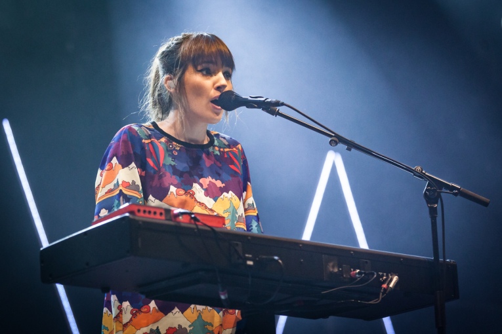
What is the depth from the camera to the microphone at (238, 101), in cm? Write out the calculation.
Edge pixels: (221, 93), (282, 106)
Actual span parallel to the image plane ≈ 14.8 cm
Span in the image = √((282 - 221)² + (106 - 93)²) = 62 px
Focal length ≈ 1710 px
Depth = focal length · actual span / span in the image = 1710 · 14.8 / 62 = 408.2 cm
